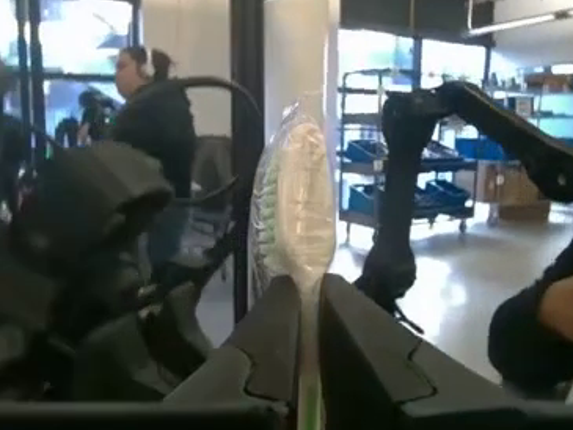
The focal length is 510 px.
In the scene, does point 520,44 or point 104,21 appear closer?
point 104,21

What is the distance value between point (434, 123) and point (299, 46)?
394.6 cm

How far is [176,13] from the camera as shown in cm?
424.2

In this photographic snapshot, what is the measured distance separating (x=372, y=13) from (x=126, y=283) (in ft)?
17.18

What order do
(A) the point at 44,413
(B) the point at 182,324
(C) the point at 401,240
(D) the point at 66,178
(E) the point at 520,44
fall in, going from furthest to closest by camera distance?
1. (E) the point at 520,44
2. (C) the point at 401,240
3. (B) the point at 182,324
4. (D) the point at 66,178
5. (A) the point at 44,413

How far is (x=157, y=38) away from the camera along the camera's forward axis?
4.25 m

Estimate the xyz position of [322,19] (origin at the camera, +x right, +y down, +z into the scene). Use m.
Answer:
(0.314, -1.716, 4.450)

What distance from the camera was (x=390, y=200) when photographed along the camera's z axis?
2.717 feet

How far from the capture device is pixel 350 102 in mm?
4976

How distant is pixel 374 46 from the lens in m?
5.02

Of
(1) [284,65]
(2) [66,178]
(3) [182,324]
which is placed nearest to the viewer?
(2) [66,178]

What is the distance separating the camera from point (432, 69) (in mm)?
5231

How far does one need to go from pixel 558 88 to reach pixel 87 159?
19.229 ft

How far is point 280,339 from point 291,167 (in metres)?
0.04

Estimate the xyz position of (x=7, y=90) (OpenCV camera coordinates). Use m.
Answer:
(-0.123, -0.055, 0.218)

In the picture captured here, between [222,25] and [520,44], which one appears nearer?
[222,25]

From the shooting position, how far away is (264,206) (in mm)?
109

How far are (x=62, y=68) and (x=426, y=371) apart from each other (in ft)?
14.96

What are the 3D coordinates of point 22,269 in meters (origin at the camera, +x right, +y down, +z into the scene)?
(-0.113, 0.023, 0.214)

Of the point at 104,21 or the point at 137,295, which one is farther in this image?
the point at 104,21

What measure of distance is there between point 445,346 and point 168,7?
3.40m

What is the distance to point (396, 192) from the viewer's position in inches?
32.42

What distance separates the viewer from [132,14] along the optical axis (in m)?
4.18
